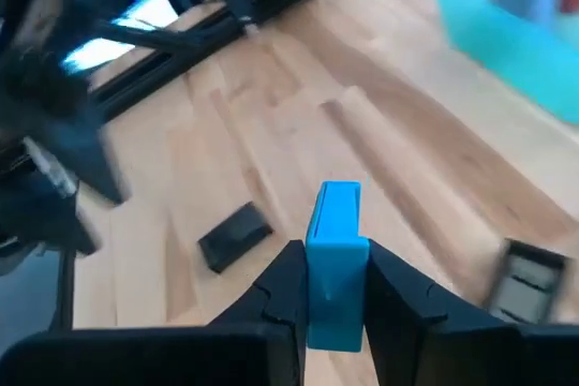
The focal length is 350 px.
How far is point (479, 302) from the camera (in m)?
0.218
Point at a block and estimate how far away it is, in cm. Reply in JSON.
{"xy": [337, 219], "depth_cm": 10.2}
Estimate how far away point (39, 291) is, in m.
1.668
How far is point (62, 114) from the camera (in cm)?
18.3
